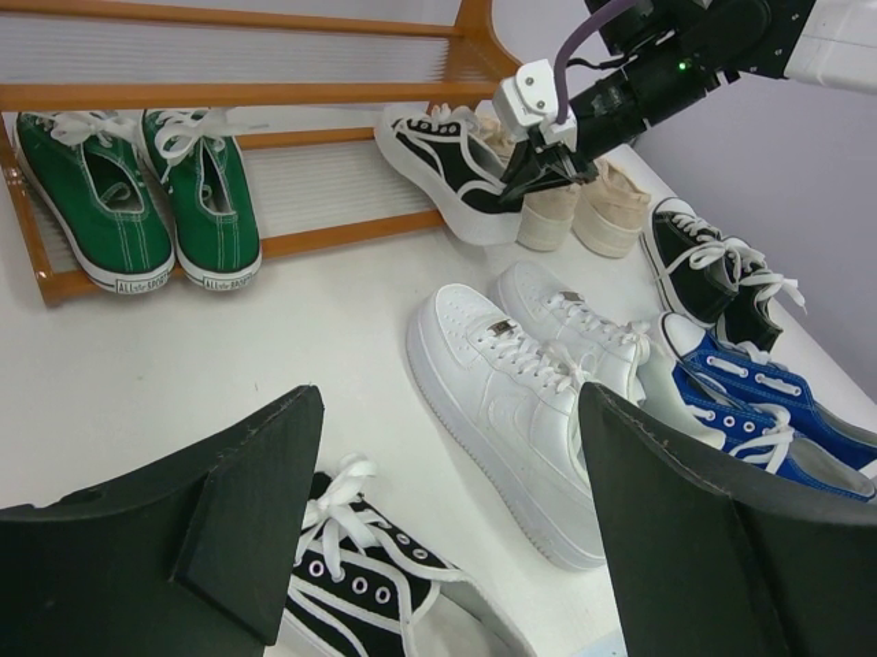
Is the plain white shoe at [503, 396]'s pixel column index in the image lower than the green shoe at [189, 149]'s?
no
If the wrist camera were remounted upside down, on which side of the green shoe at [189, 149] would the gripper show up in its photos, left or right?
left
